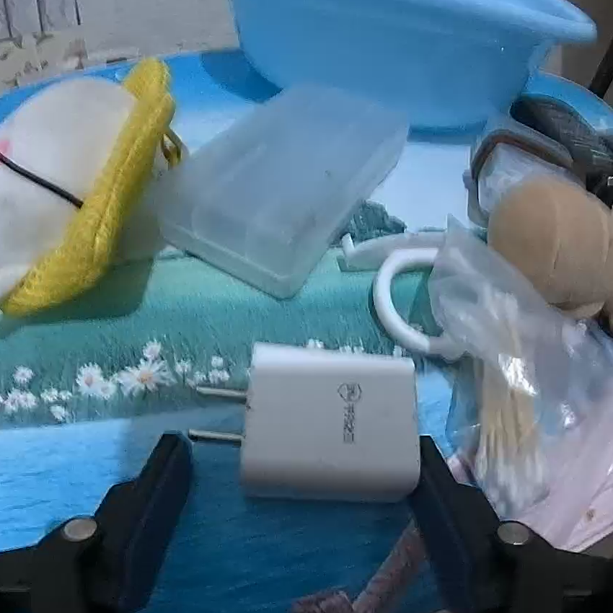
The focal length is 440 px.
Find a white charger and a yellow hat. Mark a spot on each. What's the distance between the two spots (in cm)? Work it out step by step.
White charger: pixel (329, 427), depth ≈ 10.5 cm
Yellow hat: pixel (73, 267), depth ≈ 11.8 cm
Gap in the image plane ≈ 8.5 cm
Depth gap = 11.8 - 10.5 = 1.3 cm
Distance = √(gap in the image plane² + depth gap²) = √(8.5² + 1.3²) = 8.6 cm
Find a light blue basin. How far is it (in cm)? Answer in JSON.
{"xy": [425, 30], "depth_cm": 15.9}
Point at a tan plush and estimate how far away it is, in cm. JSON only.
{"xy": [589, 258], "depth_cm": 12.5}
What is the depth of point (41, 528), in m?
0.108
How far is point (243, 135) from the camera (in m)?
0.166
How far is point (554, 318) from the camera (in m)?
0.130
